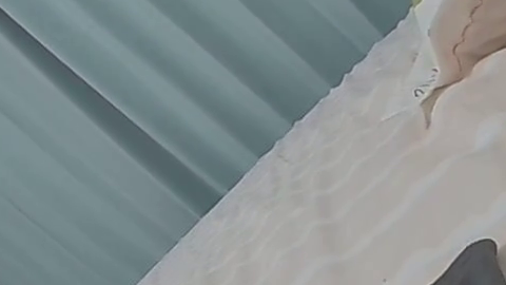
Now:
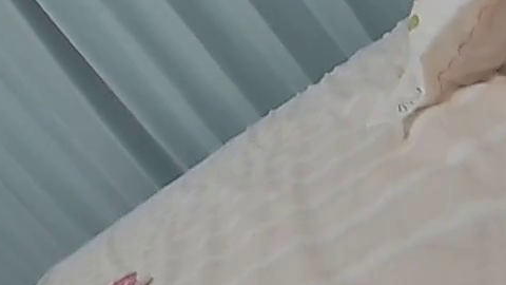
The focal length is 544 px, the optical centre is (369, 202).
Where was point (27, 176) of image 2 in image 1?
[71, 227]
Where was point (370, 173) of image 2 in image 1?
[393, 172]
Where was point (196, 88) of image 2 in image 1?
[221, 112]
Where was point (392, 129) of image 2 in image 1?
[413, 119]
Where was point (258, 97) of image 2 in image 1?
[288, 111]
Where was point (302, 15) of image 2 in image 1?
[314, 20]
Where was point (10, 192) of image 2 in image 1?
[56, 245]
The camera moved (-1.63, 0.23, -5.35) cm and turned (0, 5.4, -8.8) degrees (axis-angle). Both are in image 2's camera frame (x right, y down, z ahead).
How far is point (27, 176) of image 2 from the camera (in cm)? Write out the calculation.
In image 1: (71, 227)
Lens distortion: too large to triangulate
Depth by eye ≈ 183.8 cm
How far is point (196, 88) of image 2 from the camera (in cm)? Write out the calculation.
In image 1: (221, 112)
Lens distortion: too large to triangulate
Depth by eye ≈ 163.0 cm
